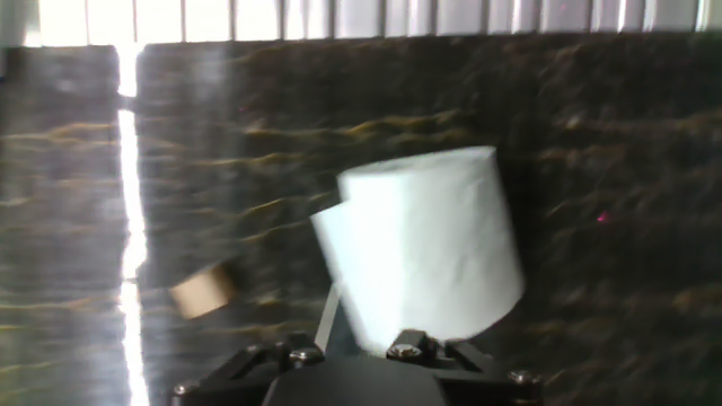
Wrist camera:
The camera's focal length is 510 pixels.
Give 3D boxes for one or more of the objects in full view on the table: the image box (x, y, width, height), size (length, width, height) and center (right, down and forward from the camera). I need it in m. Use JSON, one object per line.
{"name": "white paper towel roll", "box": [314, 147, 209, 206], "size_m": [0.141, 0.132, 0.086], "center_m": [0.040, 0.029, 0.385]}
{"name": "small wooden block", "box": [170, 264, 66, 55], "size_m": [0.053, 0.034, 0.031], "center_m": [-0.140, 0.078, 0.432]}

